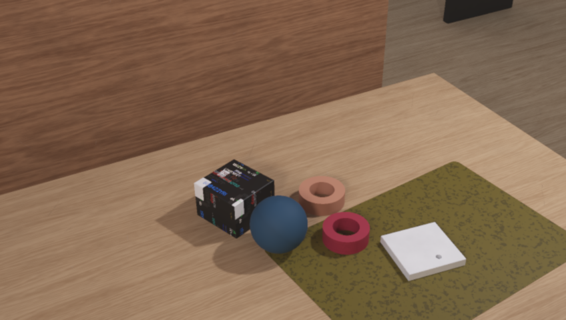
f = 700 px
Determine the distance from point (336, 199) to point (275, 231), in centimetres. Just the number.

12.4

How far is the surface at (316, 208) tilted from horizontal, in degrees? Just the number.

90

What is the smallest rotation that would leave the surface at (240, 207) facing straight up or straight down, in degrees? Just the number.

89

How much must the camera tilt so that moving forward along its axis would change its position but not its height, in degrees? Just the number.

35

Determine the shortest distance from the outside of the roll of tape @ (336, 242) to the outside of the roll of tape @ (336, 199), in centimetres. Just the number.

2.1

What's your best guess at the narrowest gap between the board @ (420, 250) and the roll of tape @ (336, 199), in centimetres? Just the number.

7.4

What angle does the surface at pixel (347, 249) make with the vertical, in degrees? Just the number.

0

